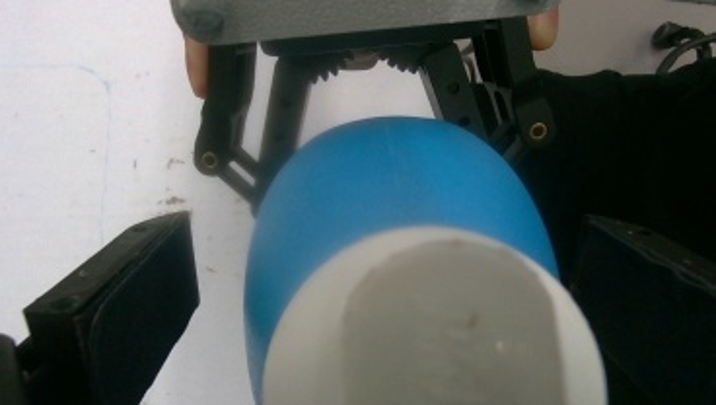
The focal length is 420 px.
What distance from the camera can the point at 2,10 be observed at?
14.09 inches

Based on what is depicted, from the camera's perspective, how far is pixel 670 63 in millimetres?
1096

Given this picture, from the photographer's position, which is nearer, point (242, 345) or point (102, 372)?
point (102, 372)

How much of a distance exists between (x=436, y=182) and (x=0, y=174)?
16.48 inches

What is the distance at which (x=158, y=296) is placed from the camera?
7.9 centimetres

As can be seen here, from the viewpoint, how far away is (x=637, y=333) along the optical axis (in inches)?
3.13

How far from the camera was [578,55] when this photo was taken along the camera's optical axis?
1.149 m

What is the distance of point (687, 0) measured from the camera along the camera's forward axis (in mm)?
1191

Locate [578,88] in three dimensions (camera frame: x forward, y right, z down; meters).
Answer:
(0.481, 0.246, -0.128)

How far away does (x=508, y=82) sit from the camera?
0.403 feet

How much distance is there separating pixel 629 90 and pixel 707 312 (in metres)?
0.514

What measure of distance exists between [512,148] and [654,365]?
0.073m

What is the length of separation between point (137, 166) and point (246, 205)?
0.101 metres

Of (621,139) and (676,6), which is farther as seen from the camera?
(676,6)

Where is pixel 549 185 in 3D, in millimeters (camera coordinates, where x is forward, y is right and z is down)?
(468, 208, -18)

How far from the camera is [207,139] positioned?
0.121 metres

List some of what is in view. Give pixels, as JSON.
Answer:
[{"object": "white cap", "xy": [432, 341]}]

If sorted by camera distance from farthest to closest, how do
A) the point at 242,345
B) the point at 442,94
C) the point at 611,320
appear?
the point at 242,345 → the point at 442,94 → the point at 611,320
